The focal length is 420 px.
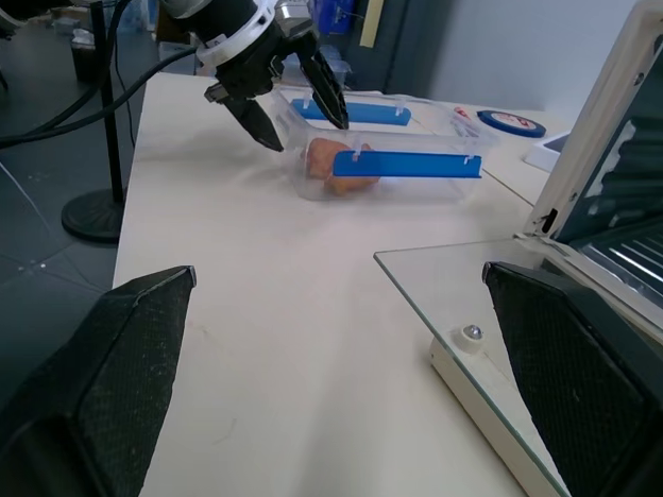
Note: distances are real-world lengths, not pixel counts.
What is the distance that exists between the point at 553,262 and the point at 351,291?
14.2 cm

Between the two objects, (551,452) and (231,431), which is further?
(231,431)

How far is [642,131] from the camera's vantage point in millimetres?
281

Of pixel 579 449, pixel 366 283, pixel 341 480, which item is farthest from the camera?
pixel 366 283

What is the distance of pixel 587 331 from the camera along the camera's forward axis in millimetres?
67

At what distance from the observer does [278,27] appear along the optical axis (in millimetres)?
303

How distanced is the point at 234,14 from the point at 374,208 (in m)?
0.186

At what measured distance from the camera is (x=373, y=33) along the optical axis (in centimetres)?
102.3

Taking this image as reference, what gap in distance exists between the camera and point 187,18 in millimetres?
289

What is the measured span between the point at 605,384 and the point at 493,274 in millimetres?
39

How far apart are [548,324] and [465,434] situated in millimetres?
138

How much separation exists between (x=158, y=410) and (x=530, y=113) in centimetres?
91.8

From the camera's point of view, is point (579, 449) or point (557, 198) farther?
point (557, 198)

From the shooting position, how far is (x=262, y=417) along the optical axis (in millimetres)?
186

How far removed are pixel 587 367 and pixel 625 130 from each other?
0.905 ft

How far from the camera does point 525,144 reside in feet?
2.139

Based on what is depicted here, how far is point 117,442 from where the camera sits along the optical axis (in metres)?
0.062

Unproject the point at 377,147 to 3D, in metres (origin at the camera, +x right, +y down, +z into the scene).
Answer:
(0.037, -0.082, 0.339)

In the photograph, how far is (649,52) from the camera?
0.248 m

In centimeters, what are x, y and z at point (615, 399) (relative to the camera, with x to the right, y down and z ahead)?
(4.1, 2.2, 6.1)

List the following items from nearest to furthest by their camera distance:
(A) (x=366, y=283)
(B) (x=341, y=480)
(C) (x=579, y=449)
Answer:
(C) (x=579, y=449), (B) (x=341, y=480), (A) (x=366, y=283)

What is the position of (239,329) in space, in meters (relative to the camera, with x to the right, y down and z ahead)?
(-0.050, 0.044, 0.229)

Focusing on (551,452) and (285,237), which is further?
(285,237)
